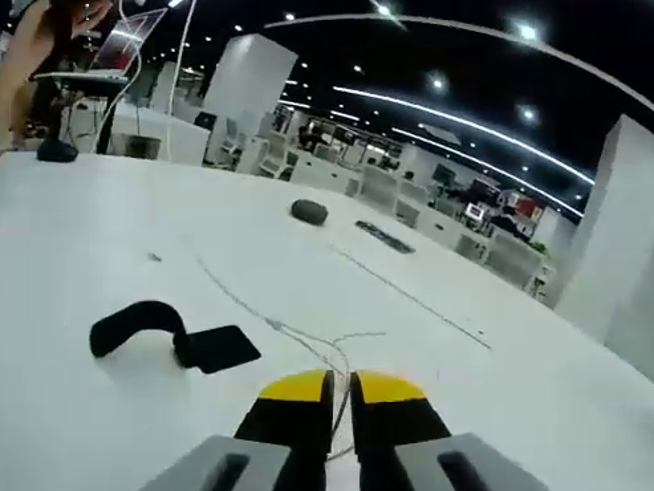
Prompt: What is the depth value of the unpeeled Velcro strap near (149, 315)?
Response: 12.3 centimetres

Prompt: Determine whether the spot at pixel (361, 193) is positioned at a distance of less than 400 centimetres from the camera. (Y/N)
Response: Y

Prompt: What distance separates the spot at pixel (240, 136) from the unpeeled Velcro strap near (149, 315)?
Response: 431.8 centimetres

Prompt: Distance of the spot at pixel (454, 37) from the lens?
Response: 227.3 centimetres

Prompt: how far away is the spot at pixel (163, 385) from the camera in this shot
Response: 12.1 centimetres

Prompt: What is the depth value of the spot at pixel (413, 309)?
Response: 33.6 centimetres

